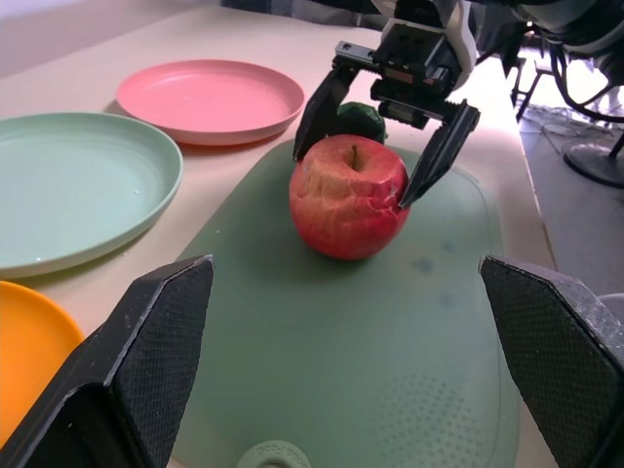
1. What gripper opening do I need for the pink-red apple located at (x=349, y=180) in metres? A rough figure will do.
0.07
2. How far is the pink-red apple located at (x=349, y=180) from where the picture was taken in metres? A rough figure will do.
0.22
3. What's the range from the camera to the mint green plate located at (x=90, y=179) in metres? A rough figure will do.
0.30
